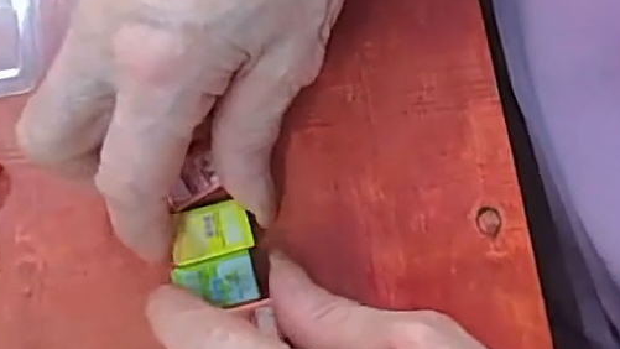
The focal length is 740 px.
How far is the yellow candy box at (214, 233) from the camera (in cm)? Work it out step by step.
Edge pixels: (172, 248), (254, 226)
Real size ~ 2.7 cm
Size in pixels = sqrt((254 - 172)**2 + (248 - 226)**2) = 85 px
Distance = focal length * real size / size in pixels = 740 * 2.7 / 85 = 23.5 cm
